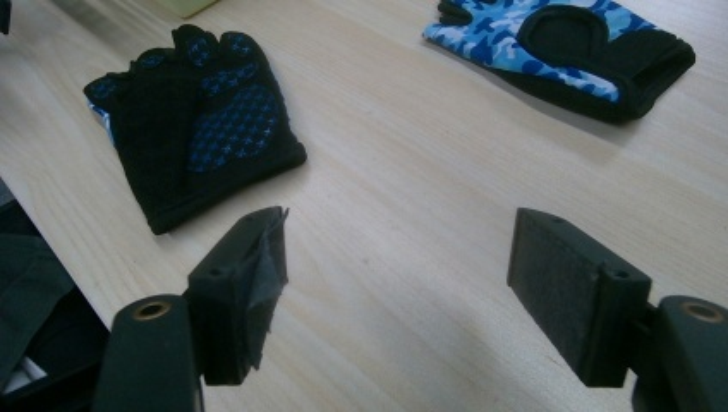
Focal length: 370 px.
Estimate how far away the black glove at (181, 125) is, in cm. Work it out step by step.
Actual span ≈ 8.1 cm
Endpoints: (118, 158), (275, 78)
Apparent span = √((275 - 118)² + (158 - 78)²) = 176 px
Distance = focal length × actual span / apparent span = 370 × 8.1 / 176 = 17.0 cm
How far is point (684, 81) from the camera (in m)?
0.178
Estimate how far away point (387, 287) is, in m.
0.139
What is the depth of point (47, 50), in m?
0.229
